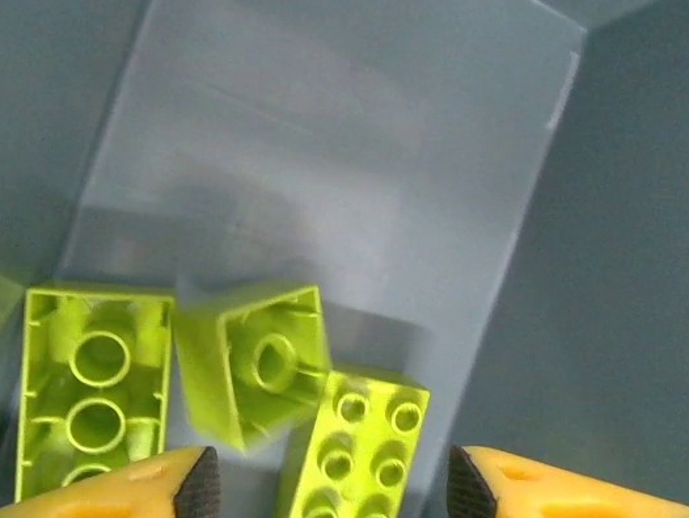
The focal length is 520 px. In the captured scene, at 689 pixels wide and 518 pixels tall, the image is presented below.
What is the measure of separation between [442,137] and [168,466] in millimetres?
124

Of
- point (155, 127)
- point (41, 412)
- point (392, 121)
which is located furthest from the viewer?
point (392, 121)

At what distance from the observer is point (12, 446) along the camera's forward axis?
13.1cm

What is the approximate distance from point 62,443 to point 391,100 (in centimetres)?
12.7

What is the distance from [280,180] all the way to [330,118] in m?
0.023

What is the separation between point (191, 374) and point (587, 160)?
13.6cm

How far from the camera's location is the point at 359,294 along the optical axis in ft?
0.518

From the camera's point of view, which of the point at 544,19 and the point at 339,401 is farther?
the point at 544,19

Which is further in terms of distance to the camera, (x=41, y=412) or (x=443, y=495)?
(x=443, y=495)

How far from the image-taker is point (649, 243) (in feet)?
0.449

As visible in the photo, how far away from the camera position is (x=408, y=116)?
15.8cm

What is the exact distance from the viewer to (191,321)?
12.1 cm

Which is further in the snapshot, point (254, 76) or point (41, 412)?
point (254, 76)

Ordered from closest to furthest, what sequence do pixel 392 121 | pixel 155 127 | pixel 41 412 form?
1. pixel 41 412
2. pixel 155 127
3. pixel 392 121

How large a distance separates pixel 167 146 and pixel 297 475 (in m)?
0.095

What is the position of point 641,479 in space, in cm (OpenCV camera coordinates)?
(6.7, 5.0, 11.6)

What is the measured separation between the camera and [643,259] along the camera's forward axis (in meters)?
0.137

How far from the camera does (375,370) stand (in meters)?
0.156

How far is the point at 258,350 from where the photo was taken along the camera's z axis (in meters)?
0.124

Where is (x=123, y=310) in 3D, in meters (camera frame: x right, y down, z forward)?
(-0.053, 0.012, 0.122)

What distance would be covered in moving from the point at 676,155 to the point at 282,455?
137mm

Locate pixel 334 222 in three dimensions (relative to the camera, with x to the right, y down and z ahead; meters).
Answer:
(-0.003, -0.011, 0.153)

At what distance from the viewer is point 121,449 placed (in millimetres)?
121
